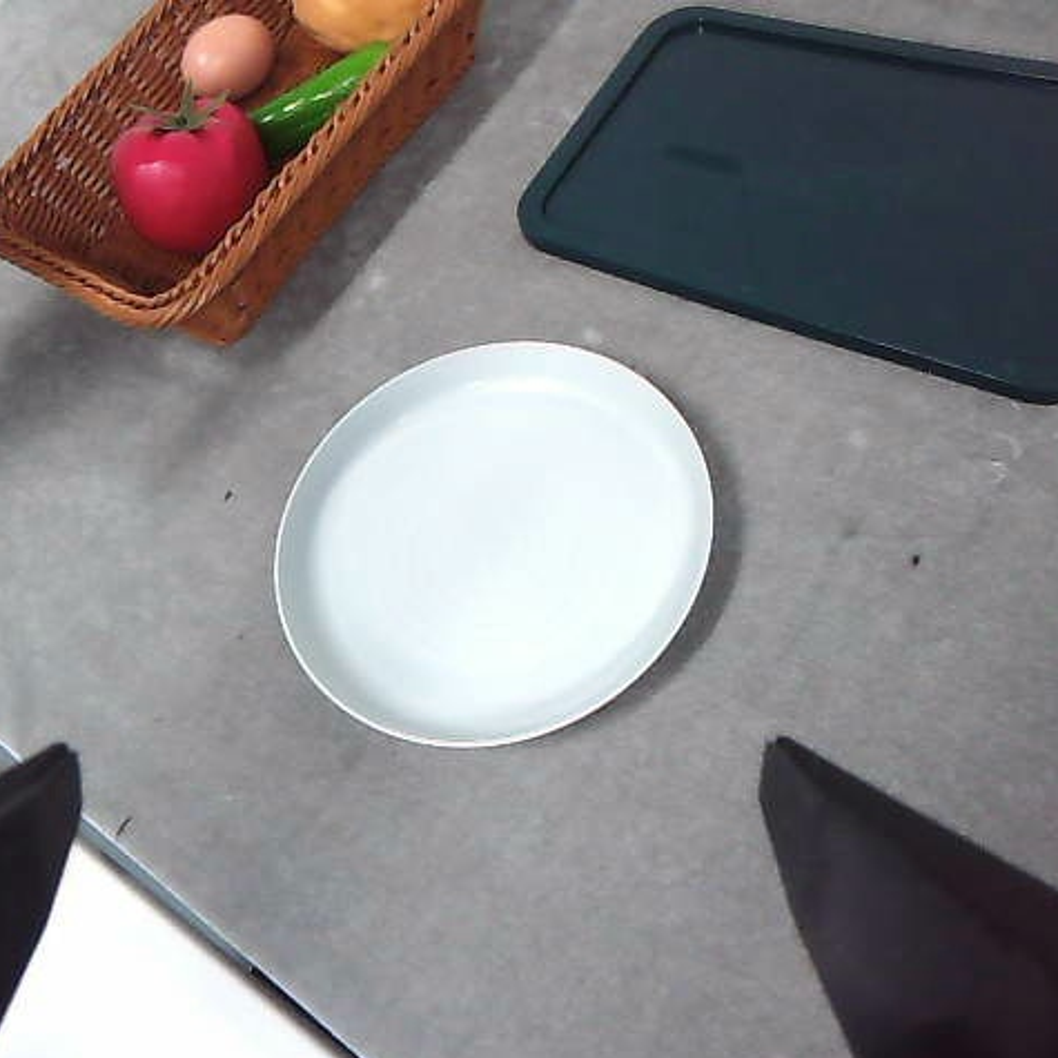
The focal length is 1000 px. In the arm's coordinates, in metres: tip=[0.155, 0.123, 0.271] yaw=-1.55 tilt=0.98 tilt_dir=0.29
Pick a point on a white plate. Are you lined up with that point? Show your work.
White plate: pixel (495, 544)
Where the gripper would land if lowered straight down: (698, 1017)
Offset right in the picture ≈ -0.057 m
Offset up in the picture ≈ 0.180 m
Picture right, in the arm's axes = (cos(yaw), sin(yaw)) = (cos(-1.55), sin(-1.55)) = (0.021, -1.000)
Picture up, in the arm's axes = (-sin(yaw), cos(yaw)) = (1.000, 0.021)
Move = offset right × picture right + offset up × picture up = -0.057 × (0.021, -1.000) + 0.180 × (1.000, 0.021) = (0.179, 0.061) m
New position = tip + move = (0.155, 0.123) + (0.179, 0.061) = (0.334, 0.184) m
Length of the move = √(0.179² + 0.061²) = 0.189 m
Lined up (within 0.02 m)? 0.189 ≥ 0.02, so no
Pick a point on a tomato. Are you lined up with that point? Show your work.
Tomato: pixel (188, 168)
Where the gripper would land if lowered straight down: (698, 1017)
Offset right in the picture ≈ -0.184 m
Offset up in the picture ≈ 0.375 m
Picture right, in the arm's axes = (cos(yaw), sin(yaw)) = (cos(-1.55), sin(-1.55)) = (0.021, -1.000)
Picture up, in the arm's axes = (-sin(yaw), cos(yaw)) = (1.000, 0.021)
Move = offset right × picture right + offset up × picture up = -0.184 × (0.021, -1.000) + 0.375 × (1.000, 0.021) = (0.371, 0.192) m
New position = tip + move = (0.155, 0.123) + (0.371, 0.192) = (0.526, 0.315) m
Length of the move = √(0.371² + 0.192²) = 0.418 m
Lined up (within 0.02 m)? 0.418 ≥ 0.02, so no
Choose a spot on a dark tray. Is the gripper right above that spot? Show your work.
Dark tray: pixel (900, 201)
Where the gripper would land if lowered straight down: (698, 1017)
Offset right in the picture ≈ 0.130 m
Offset up in the picture ≈ 0.314 m
Picture right, in the arm's axes = (cos(yaw), sin(yaw)) = (cos(-1.55), sin(-1.55)) = (0.021, -1.000)
Picture up, in the arm's axes = (-sin(yaw), cos(yaw)) = (1.000, 0.021)
Move = offset right × picture right + offset up × picture up = 0.130 × (0.021, -1.000) + 0.314 × (1.000, 0.021) = (0.317, -0.123) m
New position = tip + move = (0.155, 0.123) + (0.317, -0.123) = (0.472, 0.000) m
Length of the move = √(0.317² + (-0.123)²) = 0.340 m
Lined up (within 0.02 m)? 0.340 ≥ 0.02, so no
